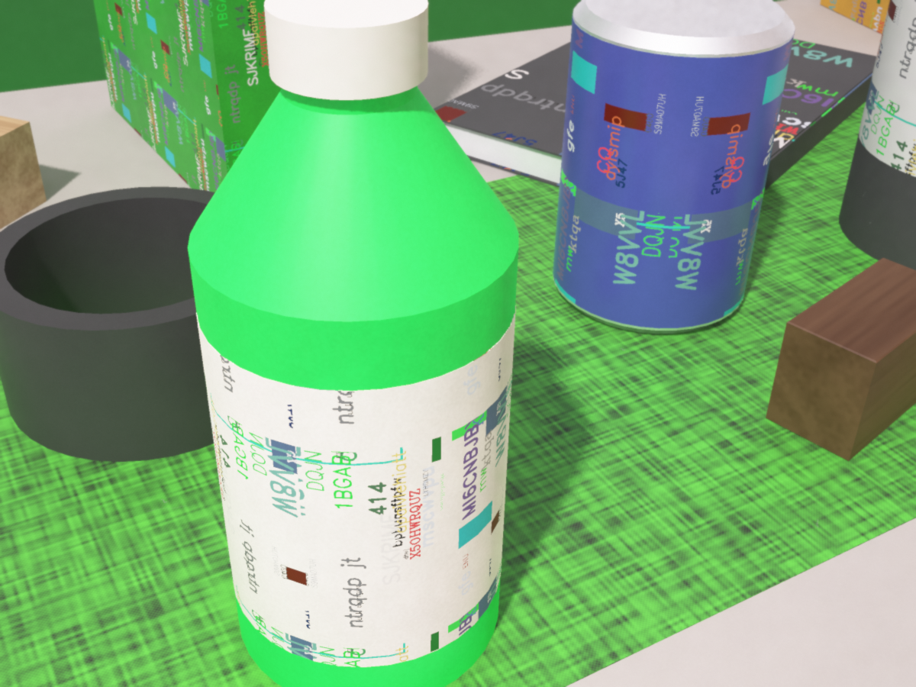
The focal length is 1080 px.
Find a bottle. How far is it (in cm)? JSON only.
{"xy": [358, 361], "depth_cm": 20.2}
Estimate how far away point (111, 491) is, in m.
0.320
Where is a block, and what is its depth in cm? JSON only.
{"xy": [849, 362], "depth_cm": 32.3}
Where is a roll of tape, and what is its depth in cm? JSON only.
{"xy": [105, 359], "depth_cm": 31.1}
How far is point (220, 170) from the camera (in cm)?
44.7
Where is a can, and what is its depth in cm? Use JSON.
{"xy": [666, 156], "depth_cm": 35.5}
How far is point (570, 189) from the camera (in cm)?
38.7
